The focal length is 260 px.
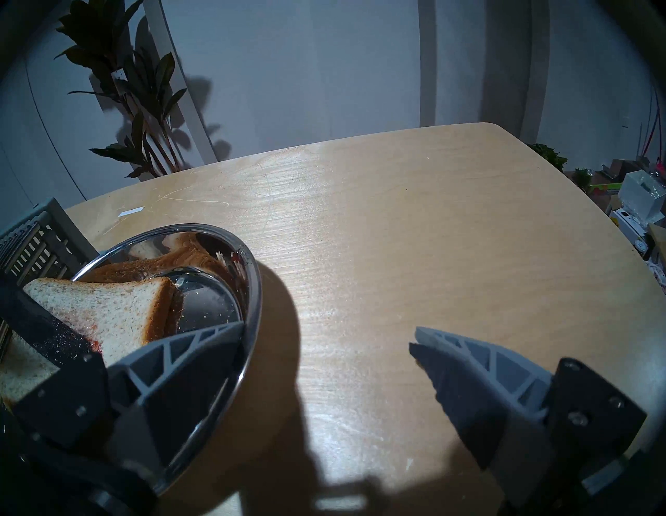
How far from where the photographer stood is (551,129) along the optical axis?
4.315ft

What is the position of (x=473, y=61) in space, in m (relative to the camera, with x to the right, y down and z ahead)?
(0.841, -1.152, 1.253)

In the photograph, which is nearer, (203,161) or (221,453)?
(221,453)

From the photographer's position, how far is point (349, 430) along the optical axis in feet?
0.363

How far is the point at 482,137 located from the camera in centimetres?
29.6

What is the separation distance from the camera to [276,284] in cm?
18.1

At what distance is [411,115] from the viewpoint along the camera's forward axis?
4.360 ft

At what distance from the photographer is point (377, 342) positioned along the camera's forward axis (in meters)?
0.139

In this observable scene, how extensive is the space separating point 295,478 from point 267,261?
0.469 ft

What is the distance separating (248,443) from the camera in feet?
0.368

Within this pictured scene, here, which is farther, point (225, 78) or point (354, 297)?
point (225, 78)

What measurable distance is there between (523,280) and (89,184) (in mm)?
2621

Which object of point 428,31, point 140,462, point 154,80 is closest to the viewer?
point 140,462

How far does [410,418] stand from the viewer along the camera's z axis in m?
0.110

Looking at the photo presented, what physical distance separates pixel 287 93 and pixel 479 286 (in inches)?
63.70

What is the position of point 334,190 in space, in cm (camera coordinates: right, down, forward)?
(0.5, -7.0, 25.7)

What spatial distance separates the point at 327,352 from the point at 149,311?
105 mm

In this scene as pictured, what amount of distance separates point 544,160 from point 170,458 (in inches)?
14.83

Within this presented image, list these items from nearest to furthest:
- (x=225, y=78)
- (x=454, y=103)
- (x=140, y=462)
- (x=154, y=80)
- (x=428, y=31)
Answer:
(x=140, y=462) < (x=154, y=80) < (x=428, y=31) < (x=225, y=78) < (x=454, y=103)

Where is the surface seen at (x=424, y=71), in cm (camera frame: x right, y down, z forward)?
(54.5, -107.9, 131.6)

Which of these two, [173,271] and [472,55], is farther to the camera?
[472,55]

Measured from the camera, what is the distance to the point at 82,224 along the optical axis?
13.11 inches

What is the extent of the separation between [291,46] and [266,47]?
141 mm
